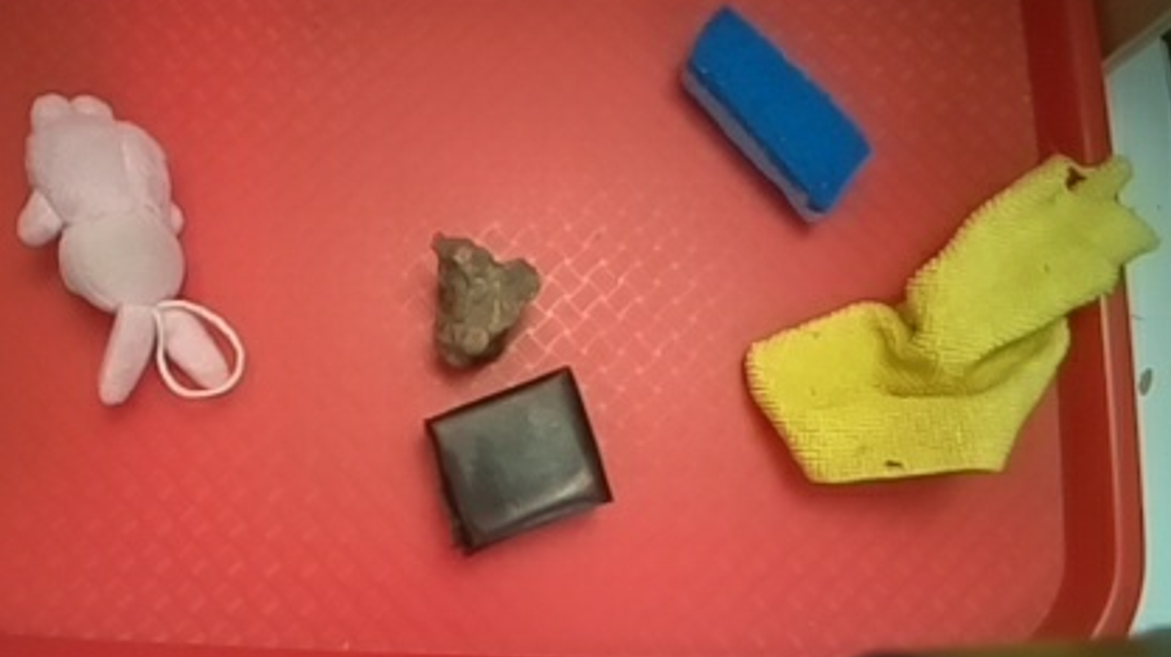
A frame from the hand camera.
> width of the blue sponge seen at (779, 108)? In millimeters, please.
Looks like 32 millimeters.
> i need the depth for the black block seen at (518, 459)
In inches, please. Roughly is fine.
The camera is 11 inches from the black block seen at (518, 459).
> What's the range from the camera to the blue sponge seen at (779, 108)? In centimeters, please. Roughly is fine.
Roughly 29 centimeters.
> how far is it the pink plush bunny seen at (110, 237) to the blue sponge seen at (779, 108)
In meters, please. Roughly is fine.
It comes to 0.21 meters.
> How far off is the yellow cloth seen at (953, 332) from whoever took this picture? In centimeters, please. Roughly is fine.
That's 27 centimeters.
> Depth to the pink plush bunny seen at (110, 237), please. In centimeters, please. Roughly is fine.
The camera is 27 centimeters from the pink plush bunny seen at (110, 237).
